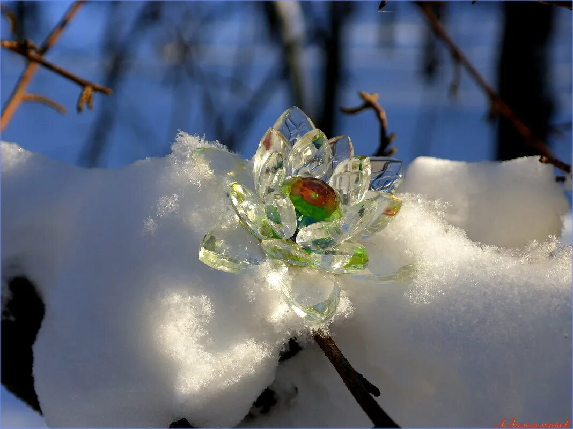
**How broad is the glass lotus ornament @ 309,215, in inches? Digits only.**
2.8

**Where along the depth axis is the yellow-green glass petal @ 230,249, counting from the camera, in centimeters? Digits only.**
25.0

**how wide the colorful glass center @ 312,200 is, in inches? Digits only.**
0.9

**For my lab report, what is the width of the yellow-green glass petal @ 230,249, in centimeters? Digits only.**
1.7

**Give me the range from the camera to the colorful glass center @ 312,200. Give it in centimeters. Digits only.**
25.6

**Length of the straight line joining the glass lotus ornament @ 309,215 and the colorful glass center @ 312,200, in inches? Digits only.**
0.2

